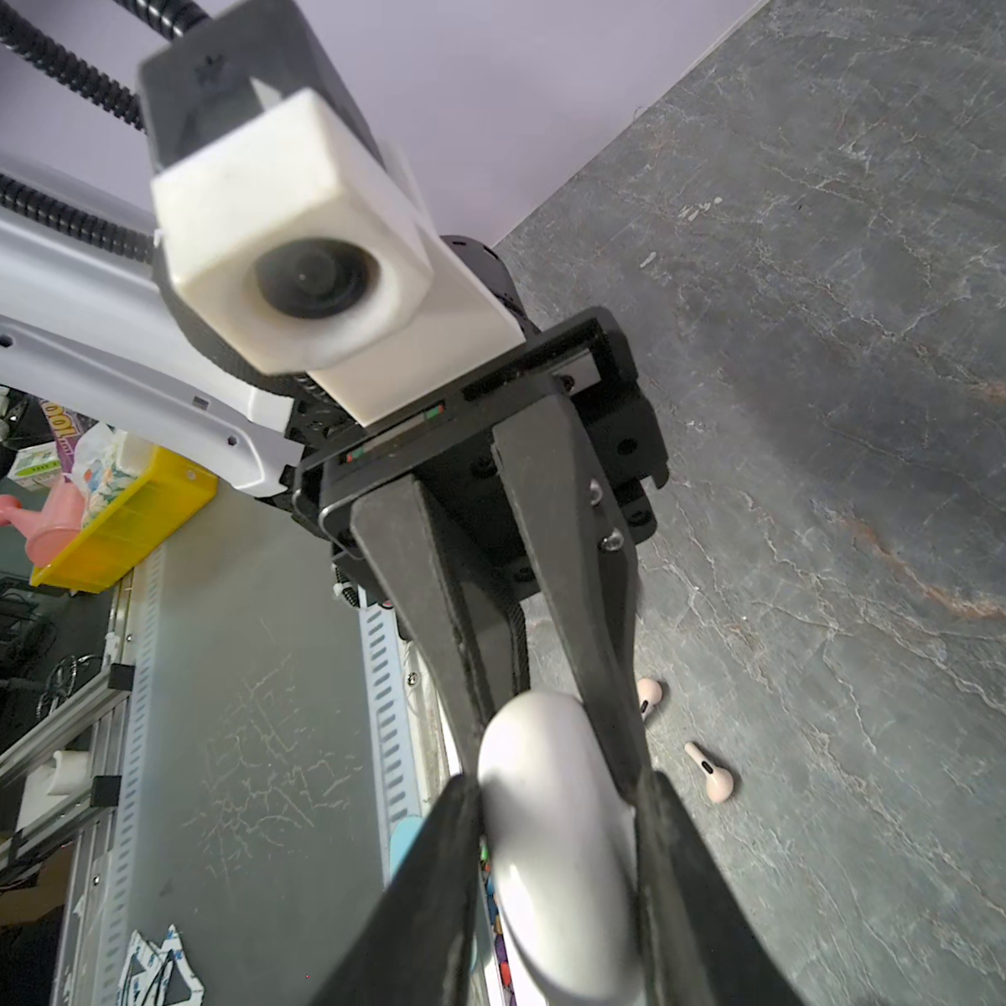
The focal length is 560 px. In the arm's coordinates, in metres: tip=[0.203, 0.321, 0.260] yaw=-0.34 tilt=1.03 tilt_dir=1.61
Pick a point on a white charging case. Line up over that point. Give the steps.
White charging case: pixel (559, 871)
Going straight down, the gripper lands at: (552, 811)
Offset right in the image ≈ 0.006 m
Offset up in the image ≈ -0.006 m
Image right, in the arm's axes = (cos(yaw), sin(yaw)) = (cos(-0.34), sin(-0.34)) = (0.943, -0.333)
Image up, in the arm's axes = (-sin(yaw), cos(yaw)) = (0.333, 0.943)
Move = offset right * image right + offset up * image up = 0.006 * (0.943, -0.333) + (-0.006) * (0.333, 0.943) = (0.004, -0.008) m
Target = tip + move = (0.203, 0.321) + (0.004, -0.008) = (0.207, 0.313) m
Distance to move = sqrt(0.004^2 + (-0.008)^2) = 0.009 m
Already lined up (within 0.02 m)? 0.009 < 0.02, so yes
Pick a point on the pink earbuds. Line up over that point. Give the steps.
Pink earbuds: pixel (712, 770)
Going straight down, the gripper lands at: (552, 811)
Offset right in the image ≈ -0.044 m (measured parallel to the ground, though from here the point appears right of the landing spot)
Offset up in the image ≈ 0.012 m
Image right, in the arm's axes = (cos(yaw), sin(yaw)) = (cos(-0.34), sin(-0.34)) = (0.943, -0.333)
Image up, in the arm's axes = (-sin(yaw), cos(yaw)) = (0.333, 0.943)
Move = offset right * image right + offset up * image up = -0.044 * (0.943, -0.333) + 0.012 * (0.333, 0.943) = (-0.037, 0.026) m
Target = tip + move = (0.203, 0.321) + (-0.037, 0.026) = (0.166, 0.347) m
Distance to move = sqrt((-0.037)^2 + 0.026^2) = 0.045 m
Already lined up (within 0.02 m)? 0.045 >= 0.02, so no
